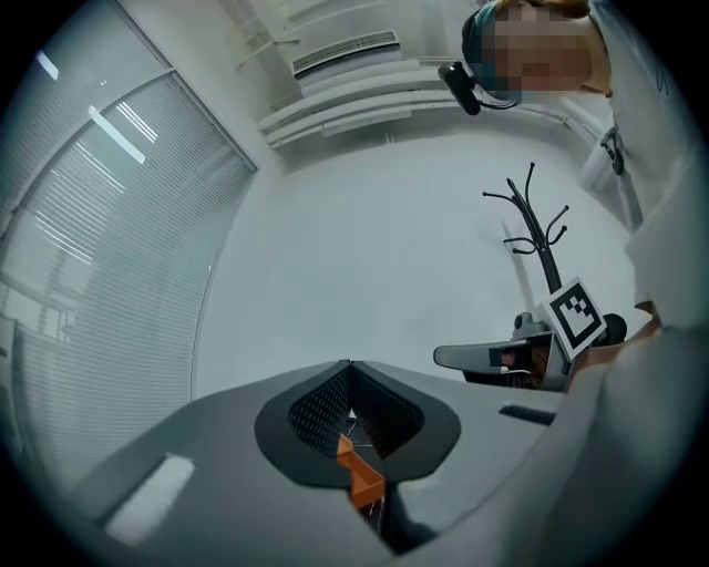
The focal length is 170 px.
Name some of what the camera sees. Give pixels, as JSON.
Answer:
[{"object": "coat stand", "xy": [540, 238]}, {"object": "orange box", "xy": [360, 480]}]

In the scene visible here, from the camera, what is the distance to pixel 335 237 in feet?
3.371

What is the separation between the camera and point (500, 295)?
2.049 ft

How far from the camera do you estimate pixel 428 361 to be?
638 mm

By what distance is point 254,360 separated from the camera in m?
0.896

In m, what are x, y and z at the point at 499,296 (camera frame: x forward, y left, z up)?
(0.626, -0.664, -0.069)

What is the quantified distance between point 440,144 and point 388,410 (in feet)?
5.742

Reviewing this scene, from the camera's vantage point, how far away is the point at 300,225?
117.3cm

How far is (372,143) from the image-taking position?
1338mm

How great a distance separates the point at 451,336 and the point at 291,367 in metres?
0.807

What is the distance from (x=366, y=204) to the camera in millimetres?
1052

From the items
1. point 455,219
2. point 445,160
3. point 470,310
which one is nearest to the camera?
point 470,310

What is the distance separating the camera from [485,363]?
12.9cm

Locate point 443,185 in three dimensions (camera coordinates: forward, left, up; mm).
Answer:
(927, -582, 627)

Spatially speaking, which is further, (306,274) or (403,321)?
(306,274)

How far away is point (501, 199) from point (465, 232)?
390 mm

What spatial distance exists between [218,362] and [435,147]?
224.3 centimetres

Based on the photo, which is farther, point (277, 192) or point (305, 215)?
point (277, 192)
